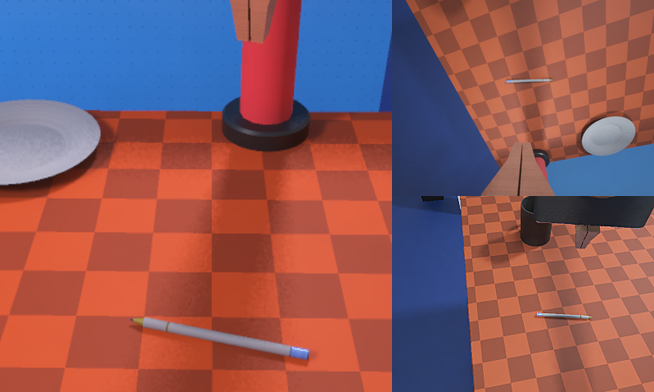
### Depth reading at the plate at column 608, row 136? Use inches.
14.1 inches.

### Which is the closer of the two, the pen at column 528, row 80 or the surface at column 407, row 87?
The pen at column 528, row 80.

### How far apart, point to point, are the plate at column 608, row 136 and the surface at column 460, row 57? Use inches.
20.1 inches.

### what depth is the surface at column 576, row 19 at
Use inches.
9.4 inches.

### Any idea how far the surface at column 606, row 180 is from the pen at column 528, row 80? Use inches.
21.6 inches.

### Which is closer: the surface at column 606, row 180, the surface at column 483, row 83?
The surface at column 483, row 83.

### From the surface at column 407, row 87, how far is the surface at column 632, row 193? Use inches.
72.7 inches.

